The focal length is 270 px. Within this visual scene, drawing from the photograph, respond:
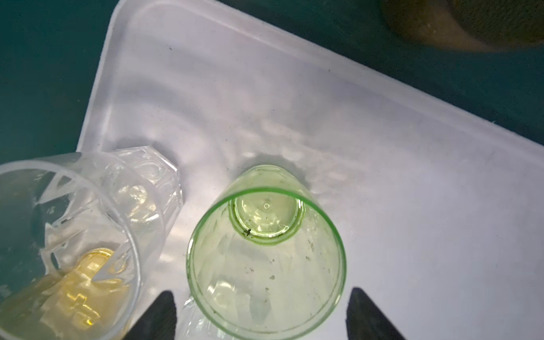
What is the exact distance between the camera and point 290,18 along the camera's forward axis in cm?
17.5

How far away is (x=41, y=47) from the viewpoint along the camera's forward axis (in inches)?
6.78

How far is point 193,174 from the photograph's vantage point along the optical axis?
7.62 inches

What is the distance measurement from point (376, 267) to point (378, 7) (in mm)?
172

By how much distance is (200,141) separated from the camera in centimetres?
18.8

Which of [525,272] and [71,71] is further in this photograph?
[525,272]

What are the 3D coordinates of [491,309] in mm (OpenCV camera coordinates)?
(169, 100, 225)

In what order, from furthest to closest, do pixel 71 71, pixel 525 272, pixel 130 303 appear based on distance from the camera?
pixel 525 272 > pixel 71 71 > pixel 130 303

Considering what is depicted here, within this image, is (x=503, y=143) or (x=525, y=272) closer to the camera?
(x=503, y=143)

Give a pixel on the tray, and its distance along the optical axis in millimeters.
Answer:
[453,220], 208 millimeters

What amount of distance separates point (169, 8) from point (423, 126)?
18.7cm

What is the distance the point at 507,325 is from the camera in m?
0.23

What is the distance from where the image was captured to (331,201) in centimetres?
20.2

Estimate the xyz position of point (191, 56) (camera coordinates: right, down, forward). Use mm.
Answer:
(-55, -72, 175)

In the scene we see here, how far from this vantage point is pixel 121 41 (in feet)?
0.56

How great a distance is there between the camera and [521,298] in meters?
0.22

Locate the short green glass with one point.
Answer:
(265, 261)

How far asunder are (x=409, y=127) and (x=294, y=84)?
0.275 ft

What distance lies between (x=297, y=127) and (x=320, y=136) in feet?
0.06
